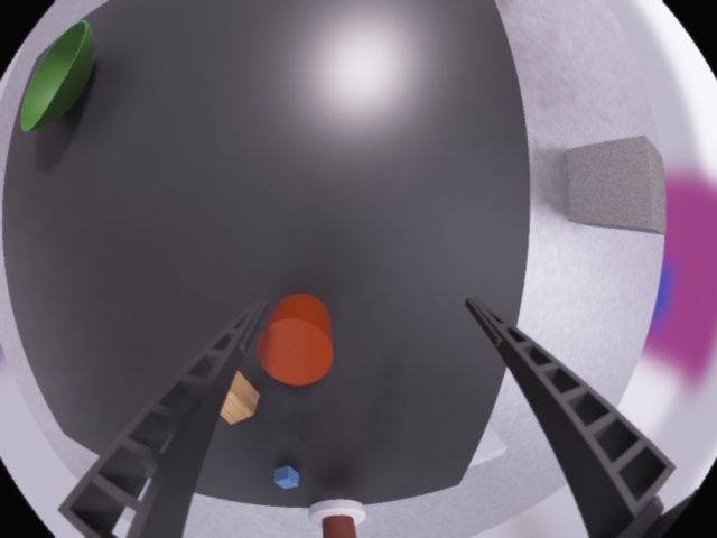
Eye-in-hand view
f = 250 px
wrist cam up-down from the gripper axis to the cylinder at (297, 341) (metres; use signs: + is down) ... 0.038
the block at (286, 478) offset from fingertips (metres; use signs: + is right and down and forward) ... -0.091, 0.252, 0.005
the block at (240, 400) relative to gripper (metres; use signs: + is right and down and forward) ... -0.107, 0.114, 0.023
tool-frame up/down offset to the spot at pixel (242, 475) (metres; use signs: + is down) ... 0.288
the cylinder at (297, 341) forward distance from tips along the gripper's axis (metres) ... 0.019
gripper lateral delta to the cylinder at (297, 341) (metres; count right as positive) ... -0.043
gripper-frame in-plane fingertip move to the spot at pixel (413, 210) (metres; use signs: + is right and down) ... 0.044, -0.028
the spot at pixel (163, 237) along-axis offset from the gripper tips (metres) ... 0.076
